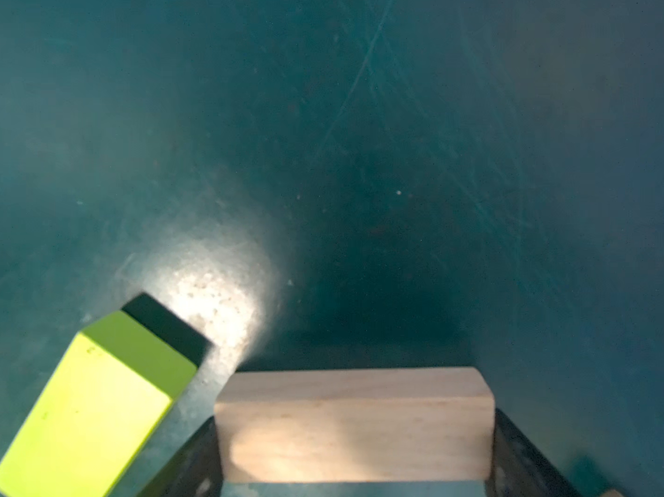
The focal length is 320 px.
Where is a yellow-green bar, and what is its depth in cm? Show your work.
Position in the image: (120, 377)
Endpoints: (44, 389), (135, 455)
Apparent span = sqrt((135 - 44)^2 + (455 - 389)^2) = 112 px
Actual span ≈ 3.0 cm
Distance = focal length * actual span / apparent span = 320 * 3.0 / 112 = 8.6 cm
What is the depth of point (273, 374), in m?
0.097
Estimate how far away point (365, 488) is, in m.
0.106
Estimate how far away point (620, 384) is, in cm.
9.5
